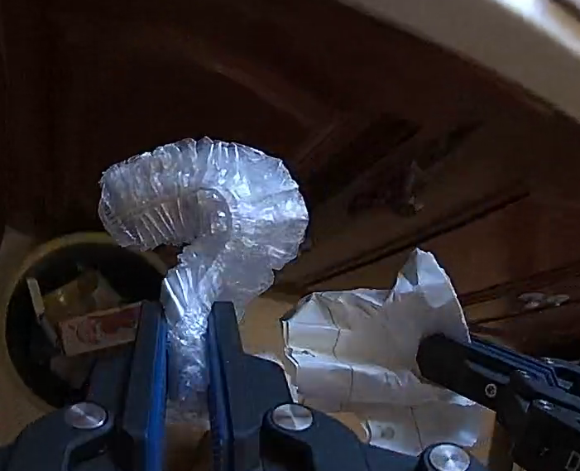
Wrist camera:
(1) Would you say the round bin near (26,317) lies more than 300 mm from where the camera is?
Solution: yes
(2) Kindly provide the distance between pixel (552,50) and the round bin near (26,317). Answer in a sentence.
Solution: The distance of pixel (552,50) from the round bin near (26,317) is about 644 mm.
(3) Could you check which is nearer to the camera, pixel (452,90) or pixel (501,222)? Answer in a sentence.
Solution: Of the two, pixel (452,90) and pixel (501,222), the one nearest the camera is pixel (452,90).
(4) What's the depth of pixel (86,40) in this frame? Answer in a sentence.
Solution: Pixel (86,40) sits 249 mm from the camera.
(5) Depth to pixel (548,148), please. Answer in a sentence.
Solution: The distance between the lens and pixel (548,148) is 282 mm.
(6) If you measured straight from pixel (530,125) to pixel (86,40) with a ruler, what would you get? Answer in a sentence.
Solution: Between pixel (530,125) and pixel (86,40), the distance is 251 mm.
